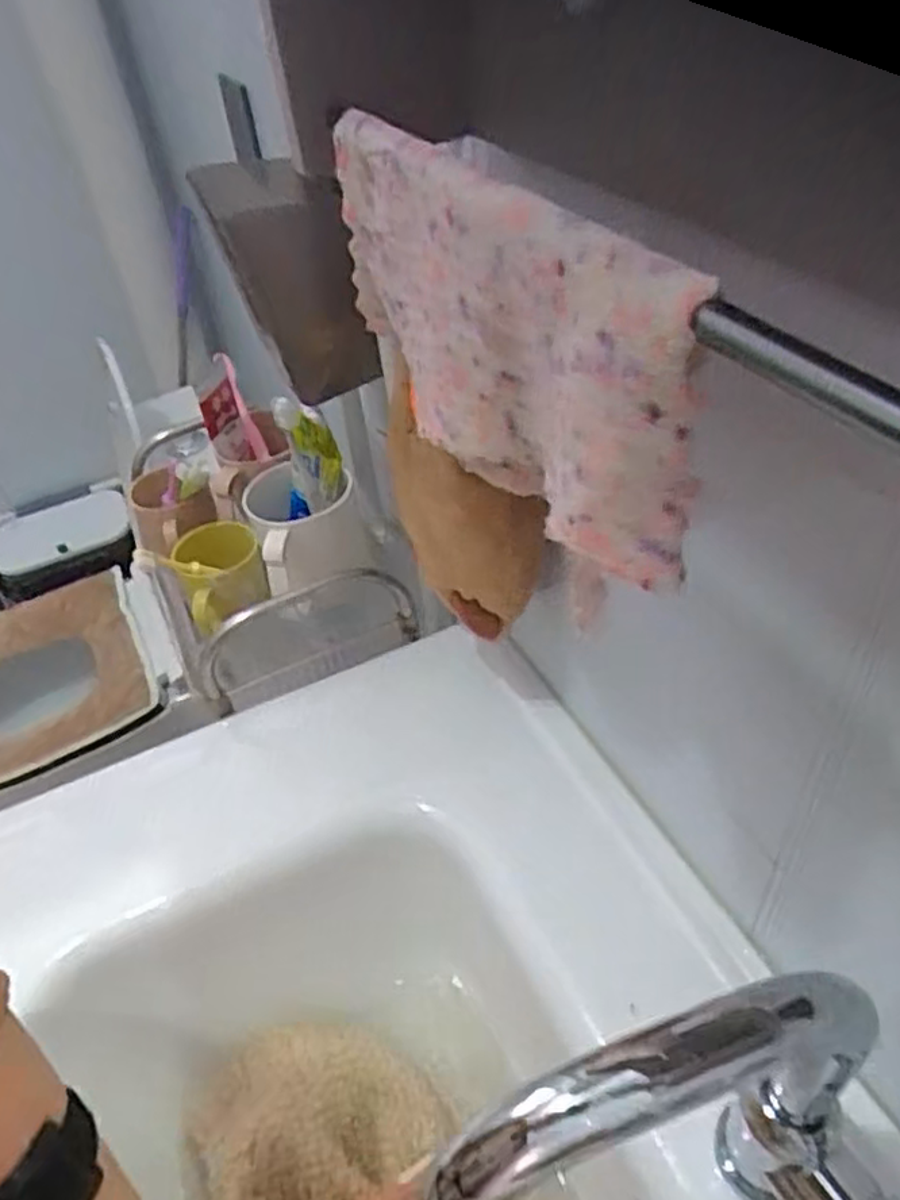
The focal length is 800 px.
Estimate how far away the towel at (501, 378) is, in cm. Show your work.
Endpoints: (344, 113), (679, 580)
Actual span ≈ 20.7 cm
Span in the image = sqrt((679 - 344)^2 + (580 - 113)^2) = 575 px
Depth = focal length * actual span / span in the image = 800 * 20.7 / 575 = 28.8 cm
